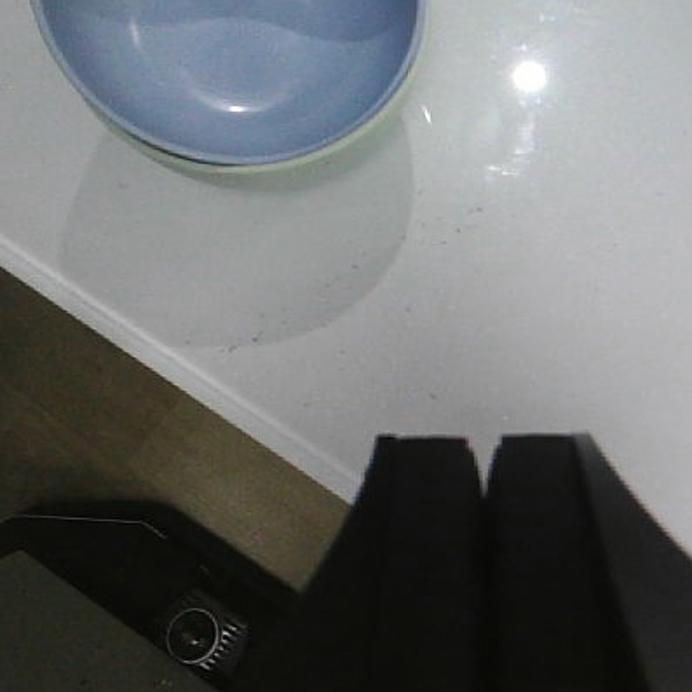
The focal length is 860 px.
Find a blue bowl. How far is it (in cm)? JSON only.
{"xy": [232, 11], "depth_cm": 36.0}
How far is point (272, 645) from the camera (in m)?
0.076
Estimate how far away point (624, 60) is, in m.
0.389
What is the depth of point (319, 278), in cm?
35.0
